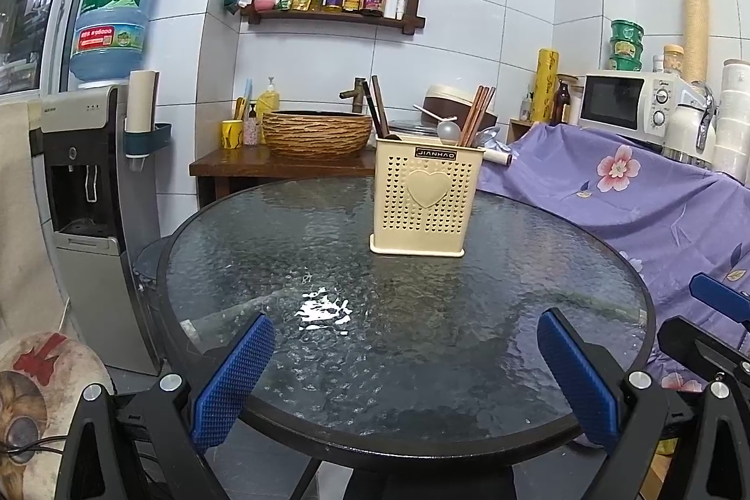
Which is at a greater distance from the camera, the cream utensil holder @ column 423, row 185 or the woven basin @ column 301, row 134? the woven basin
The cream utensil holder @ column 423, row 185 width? approx. 132 mm
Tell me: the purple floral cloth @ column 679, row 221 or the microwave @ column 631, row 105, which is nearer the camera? the purple floral cloth
